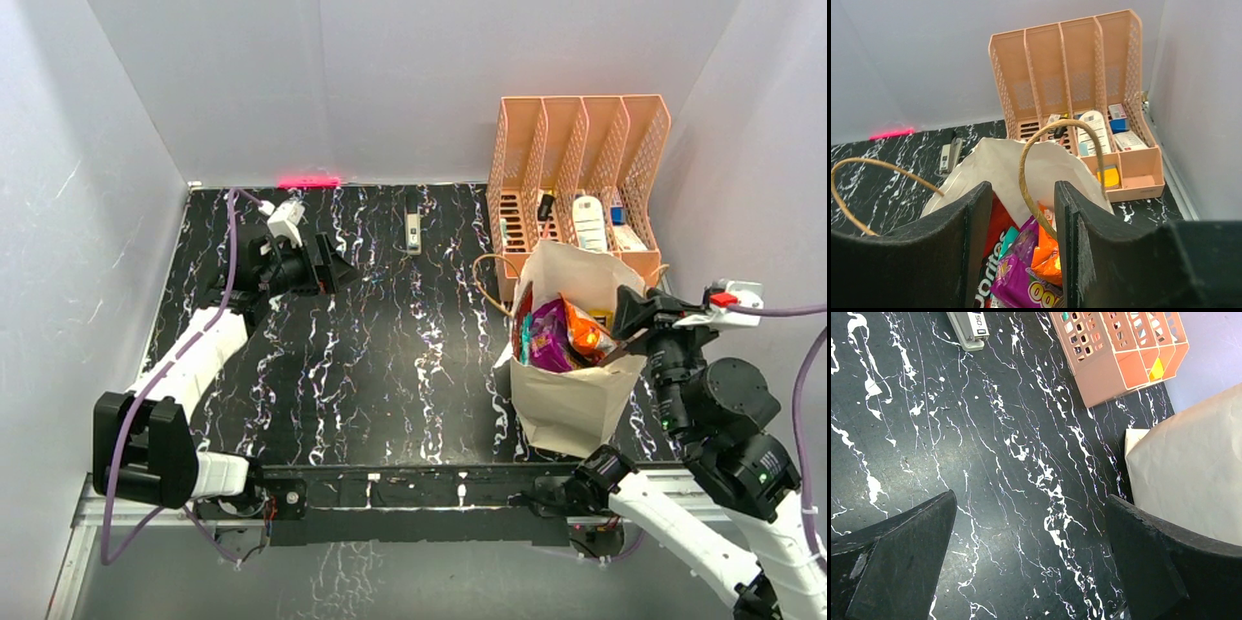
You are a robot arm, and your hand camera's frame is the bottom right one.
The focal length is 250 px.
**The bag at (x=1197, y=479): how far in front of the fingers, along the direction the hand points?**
0.147 m

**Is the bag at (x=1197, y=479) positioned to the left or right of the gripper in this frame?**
right

